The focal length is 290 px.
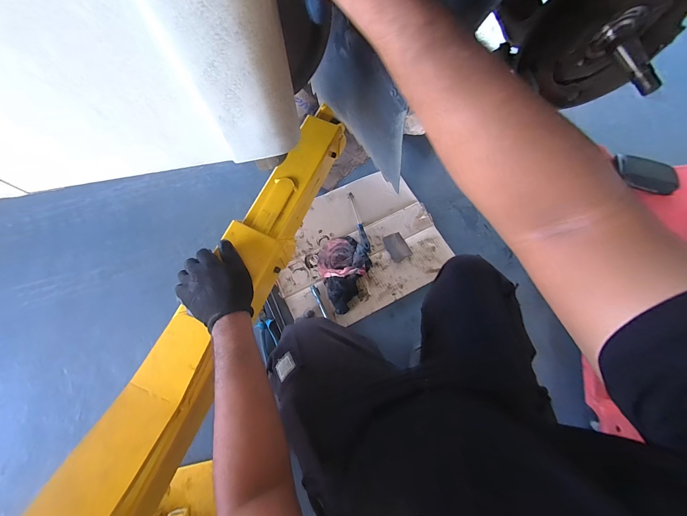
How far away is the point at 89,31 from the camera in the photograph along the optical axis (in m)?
0.202

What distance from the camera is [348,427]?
21.90 inches

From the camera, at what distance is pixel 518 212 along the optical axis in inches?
9.65

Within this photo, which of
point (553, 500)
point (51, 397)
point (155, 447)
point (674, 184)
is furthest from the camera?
point (674, 184)

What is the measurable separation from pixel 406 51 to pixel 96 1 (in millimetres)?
208

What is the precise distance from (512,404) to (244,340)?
0.503 m

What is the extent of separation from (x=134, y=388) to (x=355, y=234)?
71.5 cm

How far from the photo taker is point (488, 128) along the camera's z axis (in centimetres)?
21.4

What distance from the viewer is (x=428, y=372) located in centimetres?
59.1

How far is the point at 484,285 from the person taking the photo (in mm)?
596

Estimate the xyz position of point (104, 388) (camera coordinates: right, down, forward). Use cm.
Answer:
(-68.6, 37.4, 83.2)

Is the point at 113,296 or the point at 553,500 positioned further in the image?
the point at 113,296

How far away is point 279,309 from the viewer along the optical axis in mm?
894

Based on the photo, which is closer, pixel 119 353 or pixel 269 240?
pixel 269 240

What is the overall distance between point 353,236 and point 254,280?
0.543 m

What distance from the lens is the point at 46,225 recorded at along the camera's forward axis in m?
0.964

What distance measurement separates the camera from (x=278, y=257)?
54.0cm

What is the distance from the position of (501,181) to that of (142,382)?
52.0 centimetres

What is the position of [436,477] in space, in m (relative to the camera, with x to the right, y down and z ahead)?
(0.172, 0.405, 0.534)

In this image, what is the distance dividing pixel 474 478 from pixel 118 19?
75.6 cm

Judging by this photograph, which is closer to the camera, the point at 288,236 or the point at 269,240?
the point at 269,240

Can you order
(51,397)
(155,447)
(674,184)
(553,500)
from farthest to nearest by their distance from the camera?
(674,184), (51,397), (553,500), (155,447)

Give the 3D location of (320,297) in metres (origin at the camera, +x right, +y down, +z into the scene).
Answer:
(-0.072, 0.125, 0.916)
